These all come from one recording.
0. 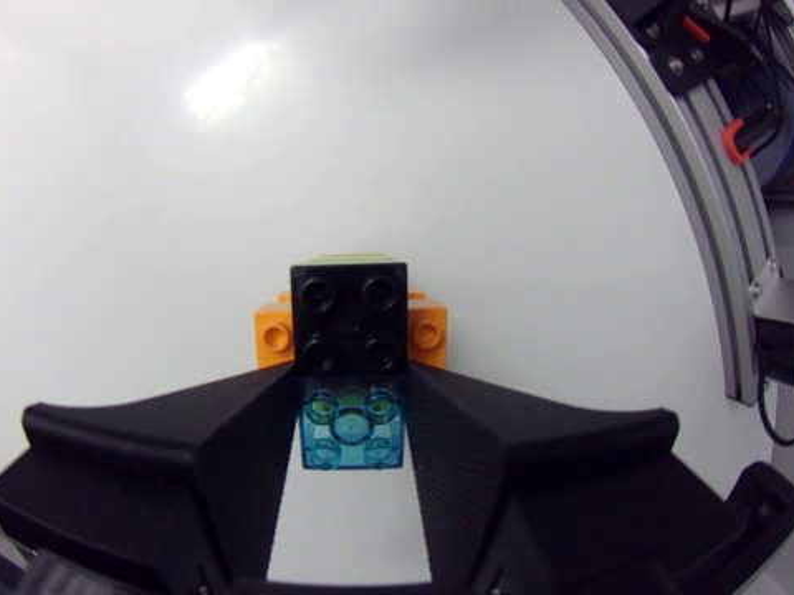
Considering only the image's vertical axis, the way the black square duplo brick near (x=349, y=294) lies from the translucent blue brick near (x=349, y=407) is up.
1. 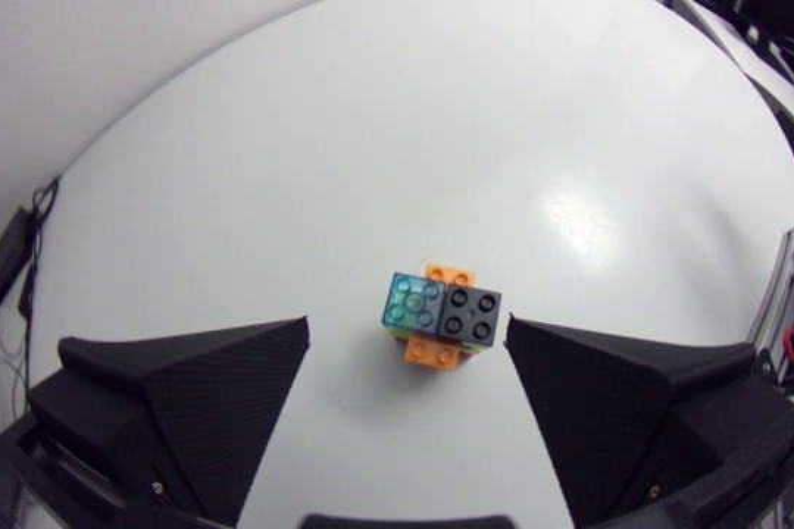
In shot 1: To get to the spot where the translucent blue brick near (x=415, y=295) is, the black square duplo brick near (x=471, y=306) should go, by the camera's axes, 1.2 inches to the left, 0.2 inches up and 0.2 inches forward.
